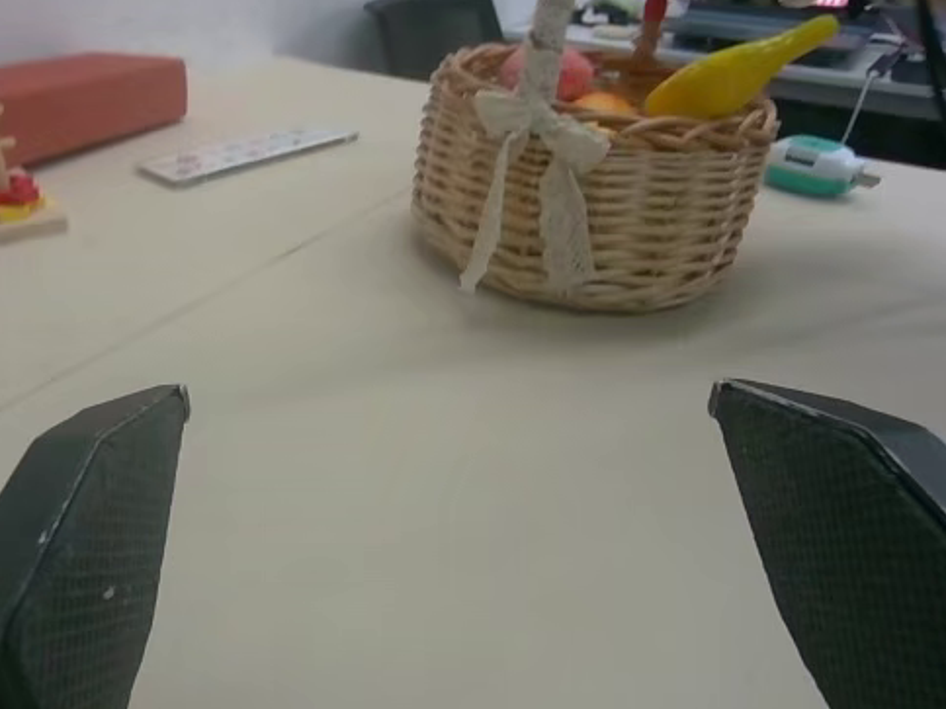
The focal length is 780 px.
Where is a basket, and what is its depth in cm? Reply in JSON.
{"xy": [626, 223], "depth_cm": 37.1}
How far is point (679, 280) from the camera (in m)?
0.394
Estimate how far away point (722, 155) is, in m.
0.362
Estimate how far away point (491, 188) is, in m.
0.377
